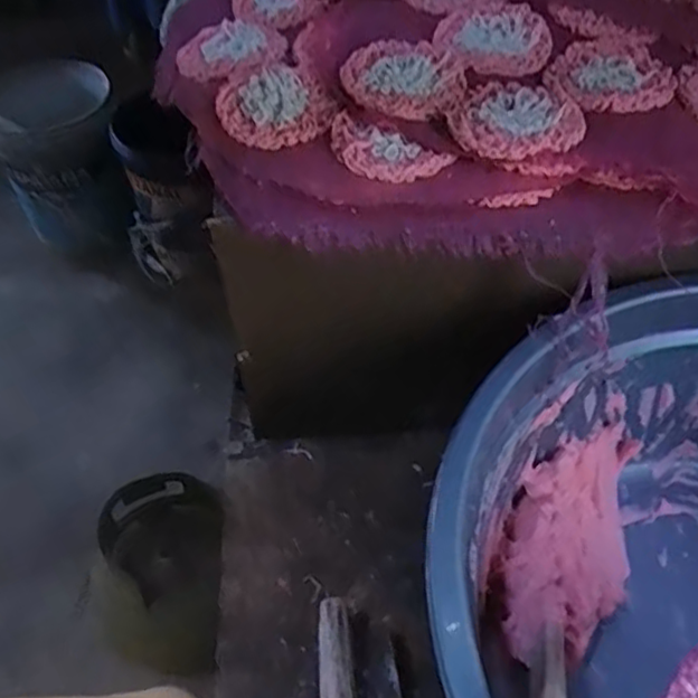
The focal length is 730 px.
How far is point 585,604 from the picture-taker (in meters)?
0.465

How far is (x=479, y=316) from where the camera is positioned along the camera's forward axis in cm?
51.9

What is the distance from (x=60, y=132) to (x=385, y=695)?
54.35 inches

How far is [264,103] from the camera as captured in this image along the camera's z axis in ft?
1.487

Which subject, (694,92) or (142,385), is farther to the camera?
(142,385)

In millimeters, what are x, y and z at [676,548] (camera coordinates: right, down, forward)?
(241, 147, 538)

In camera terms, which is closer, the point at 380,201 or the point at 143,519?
the point at 380,201

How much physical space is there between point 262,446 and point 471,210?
0.930ft

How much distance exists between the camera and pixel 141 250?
5.419 feet

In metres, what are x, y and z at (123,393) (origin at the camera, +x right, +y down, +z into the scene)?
(-0.511, 0.100, 1.657)

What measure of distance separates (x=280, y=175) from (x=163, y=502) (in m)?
0.809

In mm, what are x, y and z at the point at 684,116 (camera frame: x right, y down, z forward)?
(205, -142, 448)

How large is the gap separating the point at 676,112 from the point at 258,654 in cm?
44.2

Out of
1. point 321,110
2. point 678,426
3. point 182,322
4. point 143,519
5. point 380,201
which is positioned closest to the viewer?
point 380,201

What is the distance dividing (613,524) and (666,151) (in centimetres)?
27.2

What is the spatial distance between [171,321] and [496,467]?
1.208 metres

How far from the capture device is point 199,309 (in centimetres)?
150.4

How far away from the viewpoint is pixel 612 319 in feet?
1.526

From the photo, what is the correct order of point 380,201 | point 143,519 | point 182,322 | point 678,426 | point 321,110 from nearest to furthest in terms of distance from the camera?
point 380,201
point 321,110
point 678,426
point 143,519
point 182,322

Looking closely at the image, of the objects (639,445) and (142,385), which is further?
(142,385)

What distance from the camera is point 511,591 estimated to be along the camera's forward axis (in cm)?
46.0

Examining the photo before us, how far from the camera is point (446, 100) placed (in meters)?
0.453

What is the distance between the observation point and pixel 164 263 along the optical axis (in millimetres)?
1694
